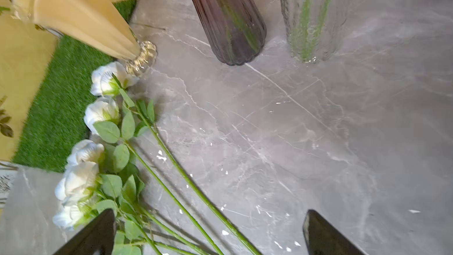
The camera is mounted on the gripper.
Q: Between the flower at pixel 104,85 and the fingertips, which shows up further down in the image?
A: the fingertips
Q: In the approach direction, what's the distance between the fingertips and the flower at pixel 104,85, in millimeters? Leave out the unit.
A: 346
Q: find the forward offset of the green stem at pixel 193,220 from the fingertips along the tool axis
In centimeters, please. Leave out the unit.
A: 13.5
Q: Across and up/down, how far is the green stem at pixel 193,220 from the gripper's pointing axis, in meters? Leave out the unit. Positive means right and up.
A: [-0.022, -0.190]
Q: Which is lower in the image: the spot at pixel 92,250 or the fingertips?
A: the spot at pixel 92,250
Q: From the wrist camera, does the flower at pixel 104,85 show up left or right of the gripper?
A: left
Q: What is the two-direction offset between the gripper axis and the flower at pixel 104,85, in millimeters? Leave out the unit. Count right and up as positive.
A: [-230, -66]
